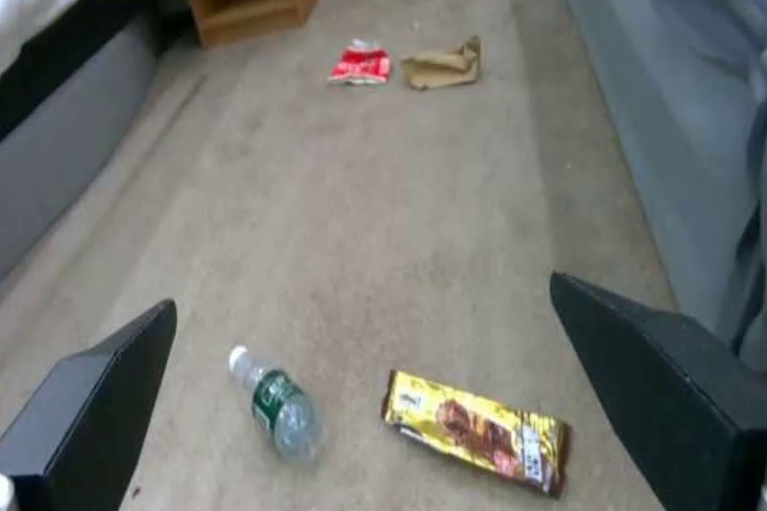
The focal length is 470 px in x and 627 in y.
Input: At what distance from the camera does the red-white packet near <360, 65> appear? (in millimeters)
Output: About 1227 millimeters.
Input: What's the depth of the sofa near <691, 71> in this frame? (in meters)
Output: About 0.439 meters.
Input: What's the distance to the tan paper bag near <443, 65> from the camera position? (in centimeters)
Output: About 108.4 centimeters.
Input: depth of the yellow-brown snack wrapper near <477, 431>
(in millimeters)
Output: About 527 millimeters.
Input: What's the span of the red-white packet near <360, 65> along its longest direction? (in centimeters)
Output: About 14.2 centimeters.
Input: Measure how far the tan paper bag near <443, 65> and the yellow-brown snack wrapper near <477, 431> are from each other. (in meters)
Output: About 0.735 meters.
